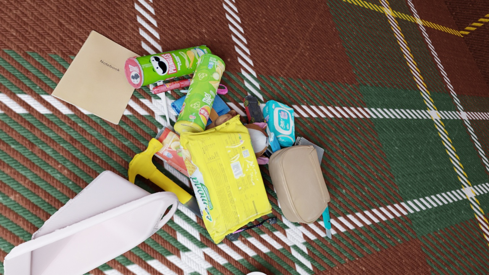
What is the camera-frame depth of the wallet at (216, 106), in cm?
91.7
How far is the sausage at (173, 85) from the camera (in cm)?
89.9
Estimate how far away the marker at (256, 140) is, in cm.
98.6
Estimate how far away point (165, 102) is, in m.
0.866
